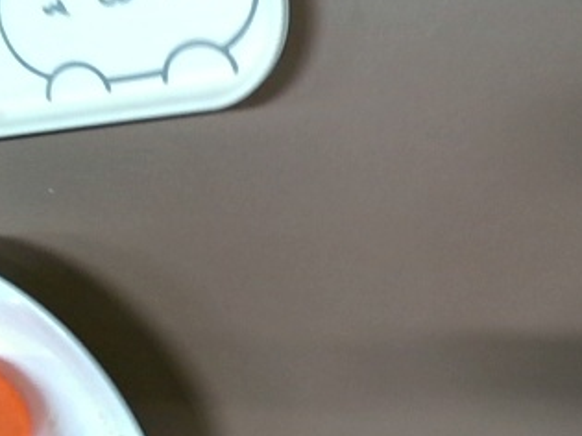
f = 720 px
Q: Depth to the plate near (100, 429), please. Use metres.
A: From where the picture was taken, the plate near (100, 429) is about 0.338 metres away.
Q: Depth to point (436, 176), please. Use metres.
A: From where the picture was taken, point (436, 176) is about 0.244 metres away.
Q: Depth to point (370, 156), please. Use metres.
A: From where the picture was taken, point (370, 156) is about 0.252 metres away.
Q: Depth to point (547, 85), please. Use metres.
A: From where the picture was taken, point (547, 85) is about 0.221 metres away.
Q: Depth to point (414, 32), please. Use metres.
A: From where the picture was taken, point (414, 32) is about 0.233 metres away.
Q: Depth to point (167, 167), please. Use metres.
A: From where the picture was taken, point (167, 167) is about 0.288 metres away.
